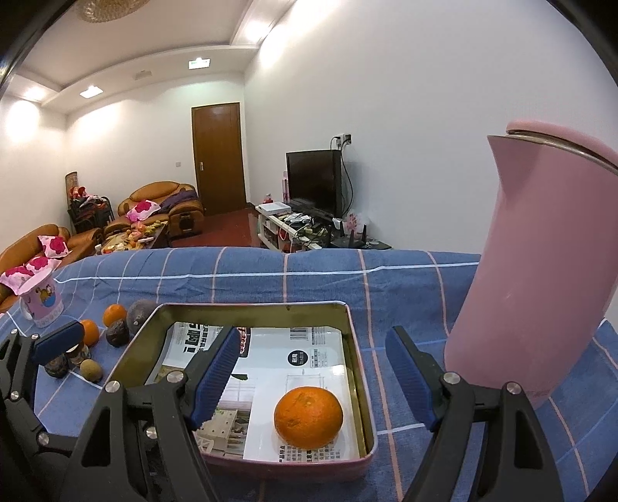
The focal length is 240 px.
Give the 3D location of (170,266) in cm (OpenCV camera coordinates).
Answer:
(-19.6, 0.1, 28.9)

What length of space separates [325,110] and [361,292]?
69.69 inches

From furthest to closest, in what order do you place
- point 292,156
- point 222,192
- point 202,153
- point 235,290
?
point 222,192, point 202,153, point 292,156, point 235,290

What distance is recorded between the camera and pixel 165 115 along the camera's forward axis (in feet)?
9.589

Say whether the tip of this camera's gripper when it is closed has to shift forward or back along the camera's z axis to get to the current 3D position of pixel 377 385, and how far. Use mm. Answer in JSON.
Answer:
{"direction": "forward", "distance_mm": 53}

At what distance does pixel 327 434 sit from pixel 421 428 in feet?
0.256

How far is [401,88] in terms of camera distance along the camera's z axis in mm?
901

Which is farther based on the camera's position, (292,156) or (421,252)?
(292,156)

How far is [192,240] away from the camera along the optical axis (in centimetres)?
290.9

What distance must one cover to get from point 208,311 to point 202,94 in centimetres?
461.2

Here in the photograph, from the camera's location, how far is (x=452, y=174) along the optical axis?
84.4 cm

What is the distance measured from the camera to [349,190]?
60.19 inches

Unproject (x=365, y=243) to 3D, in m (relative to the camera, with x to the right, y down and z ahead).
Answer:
(0.314, -0.131, 1.334)

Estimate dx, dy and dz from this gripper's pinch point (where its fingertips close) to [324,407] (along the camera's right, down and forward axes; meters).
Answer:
(0.007, 0.053, 0.002)

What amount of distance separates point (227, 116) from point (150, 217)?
2.304m

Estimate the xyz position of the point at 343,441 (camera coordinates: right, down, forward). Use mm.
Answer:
(23, 125, 134)

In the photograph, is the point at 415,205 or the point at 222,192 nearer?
the point at 415,205

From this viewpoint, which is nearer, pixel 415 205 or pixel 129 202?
pixel 415 205

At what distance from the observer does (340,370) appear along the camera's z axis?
200 mm

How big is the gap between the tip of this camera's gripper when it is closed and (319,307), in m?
0.096

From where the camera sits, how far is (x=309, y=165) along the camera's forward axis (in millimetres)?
1661

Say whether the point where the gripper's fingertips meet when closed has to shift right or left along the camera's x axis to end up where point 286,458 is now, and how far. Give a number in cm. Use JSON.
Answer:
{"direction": "left", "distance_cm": 1.9}

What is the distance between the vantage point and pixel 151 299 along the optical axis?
268mm

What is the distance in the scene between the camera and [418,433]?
132 mm

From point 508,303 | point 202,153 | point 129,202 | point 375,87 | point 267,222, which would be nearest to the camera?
point 508,303

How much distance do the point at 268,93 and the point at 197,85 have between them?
188.9 centimetres

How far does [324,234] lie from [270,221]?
0.817 metres
